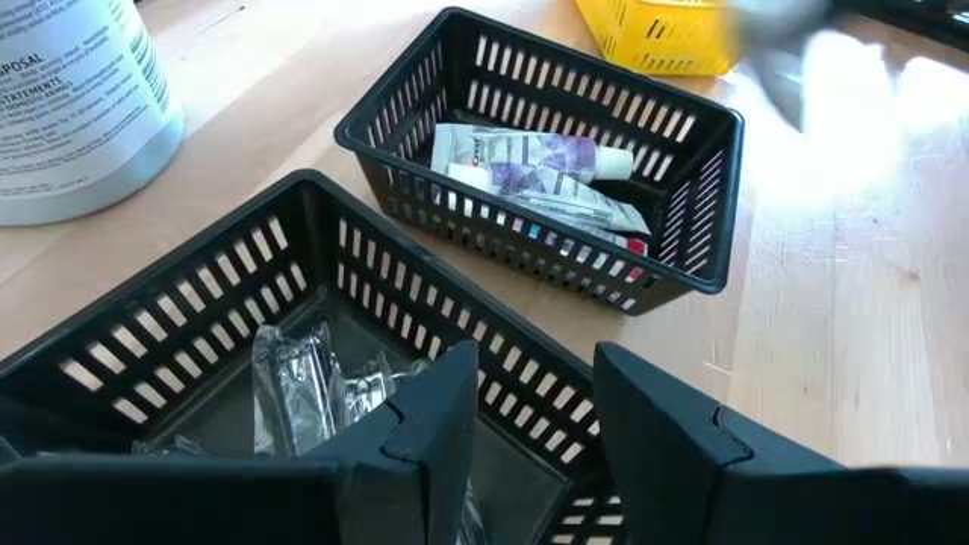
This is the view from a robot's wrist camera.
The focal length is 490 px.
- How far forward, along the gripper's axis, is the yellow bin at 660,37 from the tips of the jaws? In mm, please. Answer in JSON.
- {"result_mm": 236}
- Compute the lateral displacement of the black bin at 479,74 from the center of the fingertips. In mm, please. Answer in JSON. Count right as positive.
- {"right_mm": -16}
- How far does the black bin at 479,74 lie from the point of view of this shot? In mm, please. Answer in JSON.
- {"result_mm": 258}
